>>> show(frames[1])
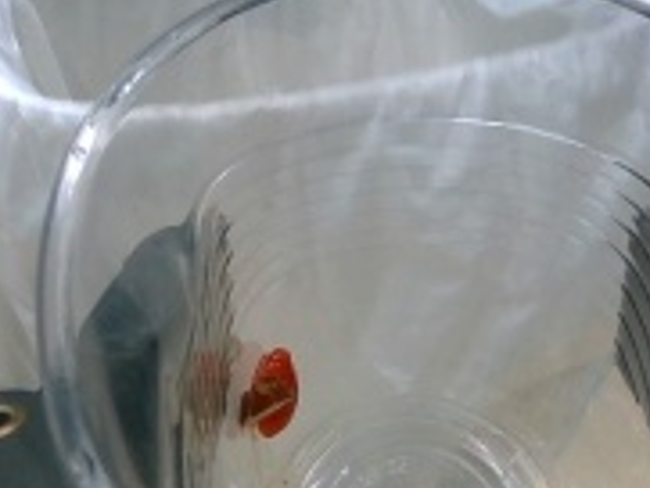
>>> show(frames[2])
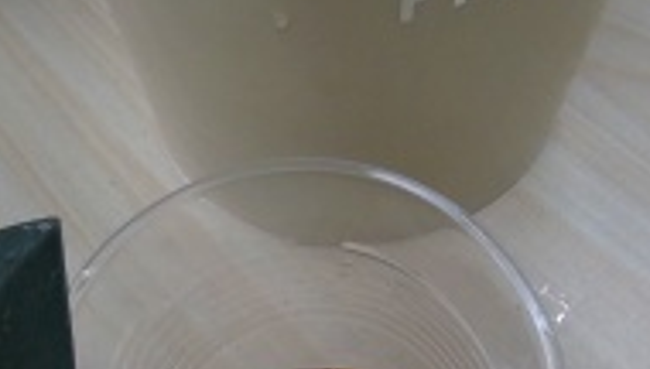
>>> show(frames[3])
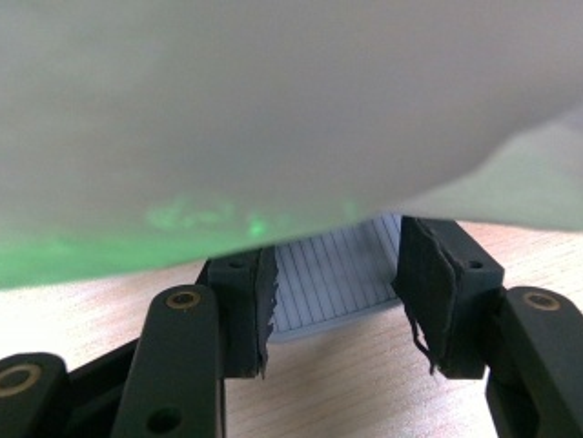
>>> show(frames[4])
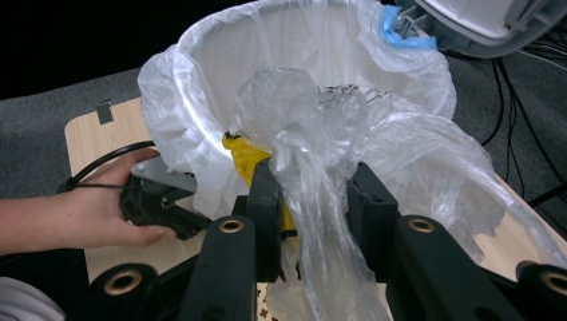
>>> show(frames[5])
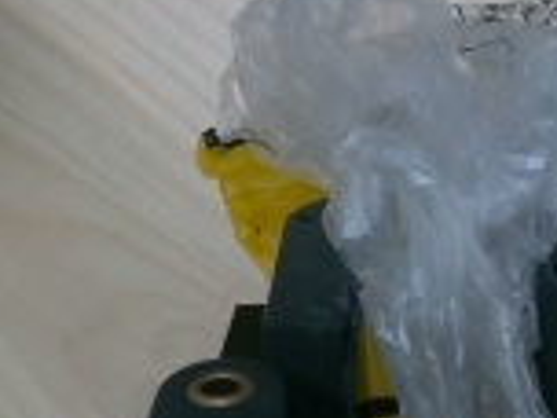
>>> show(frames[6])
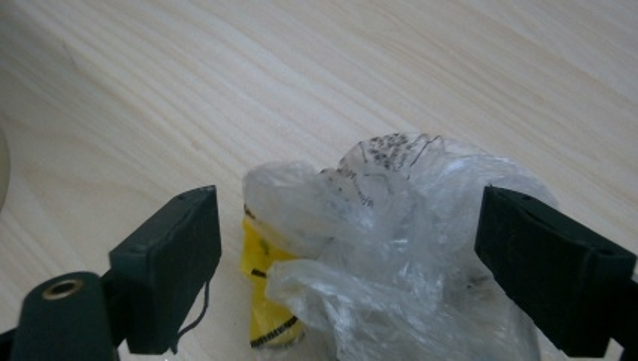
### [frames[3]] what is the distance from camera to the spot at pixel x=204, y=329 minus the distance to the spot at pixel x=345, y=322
approx. -5.1 cm

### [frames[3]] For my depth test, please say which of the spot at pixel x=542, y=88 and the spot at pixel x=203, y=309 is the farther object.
the spot at pixel x=542, y=88

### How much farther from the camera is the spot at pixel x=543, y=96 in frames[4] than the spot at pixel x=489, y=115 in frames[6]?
128.2 cm

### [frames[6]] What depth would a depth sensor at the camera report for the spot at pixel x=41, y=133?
approx. 15.6 cm

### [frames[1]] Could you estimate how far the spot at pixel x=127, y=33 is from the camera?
approx. 31.6 cm

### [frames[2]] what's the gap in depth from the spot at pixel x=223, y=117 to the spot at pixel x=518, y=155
approx. 3.5 cm

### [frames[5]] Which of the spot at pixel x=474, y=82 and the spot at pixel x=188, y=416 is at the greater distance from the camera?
the spot at pixel x=474, y=82

